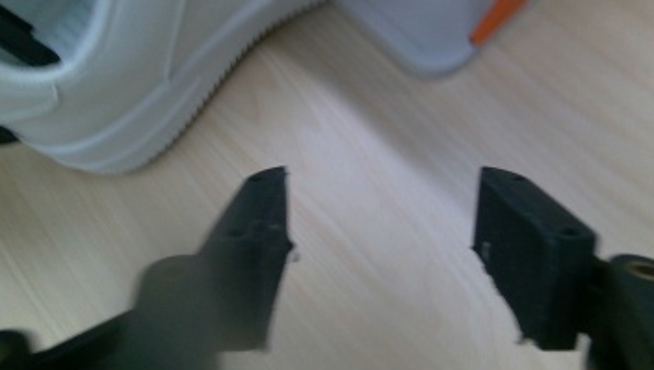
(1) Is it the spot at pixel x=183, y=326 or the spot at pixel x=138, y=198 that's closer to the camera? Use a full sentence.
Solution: Measured from the camera, the closer of the spot at pixel x=183, y=326 and the spot at pixel x=138, y=198 is the spot at pixel x=183, y=326.
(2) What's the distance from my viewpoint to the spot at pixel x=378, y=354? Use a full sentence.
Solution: Looking through the camera, the spot at pixel x=378, y=354 is about 19.4 cm away.
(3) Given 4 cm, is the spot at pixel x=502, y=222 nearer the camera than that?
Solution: No
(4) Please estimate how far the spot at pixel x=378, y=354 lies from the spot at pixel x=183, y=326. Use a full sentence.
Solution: The distance separating the spot at pixel x=378, y=354 and the spot at pixel x=183, y=326 is roughly 15.5 cm.
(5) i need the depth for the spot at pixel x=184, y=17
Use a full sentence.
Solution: The spot at pixel x=184, y=17 appears at a camera distance of 17.6 cm.
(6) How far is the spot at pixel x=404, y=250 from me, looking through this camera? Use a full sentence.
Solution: Judging by eye, the spot at pixel x=404, y=250 is 20.4 cm from the camera.
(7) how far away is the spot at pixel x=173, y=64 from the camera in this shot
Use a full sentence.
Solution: The z-distance from the camera to the spot at pixel x=173, y=64 is 19.3 cm.
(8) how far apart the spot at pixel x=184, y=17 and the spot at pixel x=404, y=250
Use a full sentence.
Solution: Between the spot at pixel x=184, y=17 and the spot at pixel x=404, y=250, the distance is 14.9 cm.
